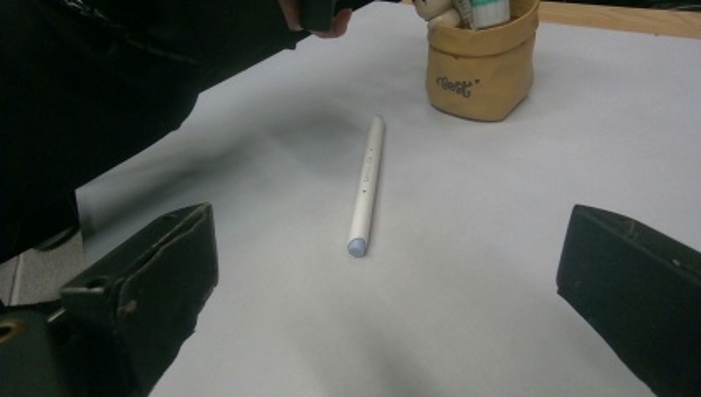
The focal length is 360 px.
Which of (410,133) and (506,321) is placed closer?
(506,321)

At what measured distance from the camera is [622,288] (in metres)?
0.071

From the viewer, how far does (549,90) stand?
0.299 metres

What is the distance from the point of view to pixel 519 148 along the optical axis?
0.852 ft

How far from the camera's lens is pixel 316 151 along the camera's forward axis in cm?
32.3

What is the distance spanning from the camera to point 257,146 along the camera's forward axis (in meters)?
0.355

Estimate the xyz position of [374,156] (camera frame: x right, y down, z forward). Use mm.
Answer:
(19, -33, 283)

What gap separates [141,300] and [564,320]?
18.1 cm

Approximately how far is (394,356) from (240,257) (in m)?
0.130

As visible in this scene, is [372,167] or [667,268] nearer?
[667,268]

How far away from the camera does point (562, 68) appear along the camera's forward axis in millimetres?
316

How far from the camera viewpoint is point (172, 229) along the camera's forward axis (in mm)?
73

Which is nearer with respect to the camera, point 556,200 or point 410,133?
point 556,200

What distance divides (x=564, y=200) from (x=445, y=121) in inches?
4.74

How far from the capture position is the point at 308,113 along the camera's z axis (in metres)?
0.376

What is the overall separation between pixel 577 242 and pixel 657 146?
213 mm

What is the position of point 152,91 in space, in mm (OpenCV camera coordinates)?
(-144, -78, 261)
